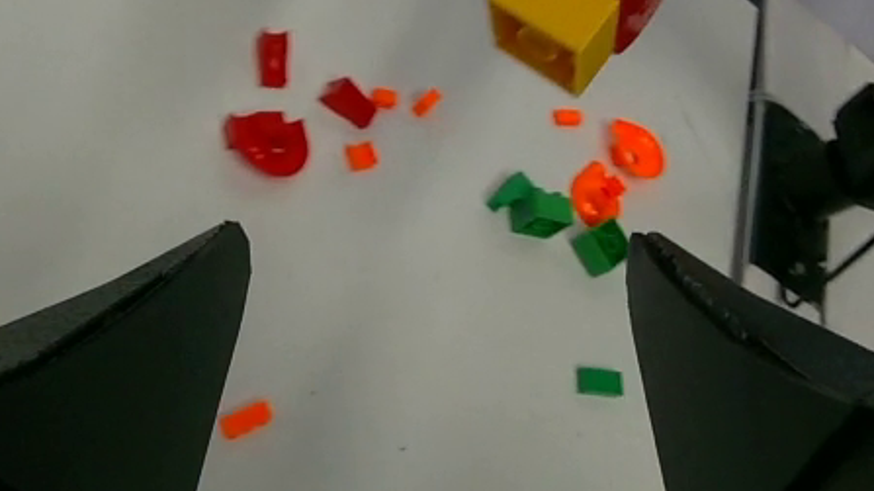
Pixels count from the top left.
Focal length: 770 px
Q: From the wrist camera view, how far is the yellow brick from the fingertips in cm? Tell me briefly.
A: Something like 8.1 cm.
